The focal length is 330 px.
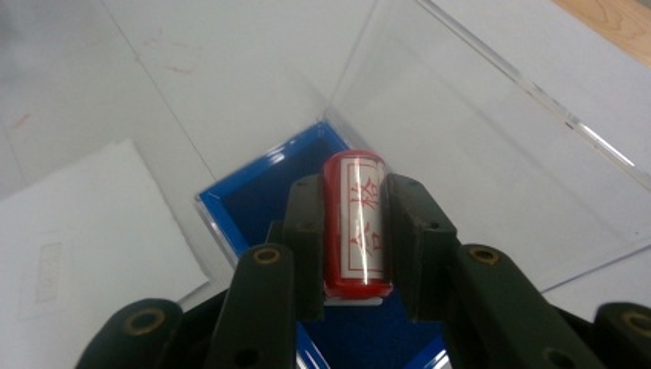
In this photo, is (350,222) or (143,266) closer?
(350,222)

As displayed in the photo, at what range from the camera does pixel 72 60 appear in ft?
0.761

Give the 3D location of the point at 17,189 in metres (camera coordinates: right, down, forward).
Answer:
(-0.177, 0.003, 0.191)

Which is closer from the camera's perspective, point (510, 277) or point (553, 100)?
point (510, 277)

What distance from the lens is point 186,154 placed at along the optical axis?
20.3 cm

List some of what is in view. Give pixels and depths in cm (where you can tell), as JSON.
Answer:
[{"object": "white label", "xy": [353, 220], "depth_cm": 9.3}, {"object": "clear acrylic box", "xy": [492, 122]}]

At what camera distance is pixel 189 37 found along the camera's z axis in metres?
0.243

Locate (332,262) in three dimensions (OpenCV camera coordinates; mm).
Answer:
(2, 21, 90)

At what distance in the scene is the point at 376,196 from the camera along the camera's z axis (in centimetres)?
9.7

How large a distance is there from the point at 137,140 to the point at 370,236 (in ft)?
0.581

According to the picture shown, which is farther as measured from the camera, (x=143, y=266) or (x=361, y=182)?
(x=143, y=266)

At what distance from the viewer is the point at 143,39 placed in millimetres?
242

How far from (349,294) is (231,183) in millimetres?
109

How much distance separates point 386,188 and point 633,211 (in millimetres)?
187

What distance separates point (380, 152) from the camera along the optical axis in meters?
0.206

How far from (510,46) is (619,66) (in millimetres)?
78

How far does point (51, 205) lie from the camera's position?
185 mm

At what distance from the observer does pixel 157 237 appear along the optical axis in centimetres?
17.9
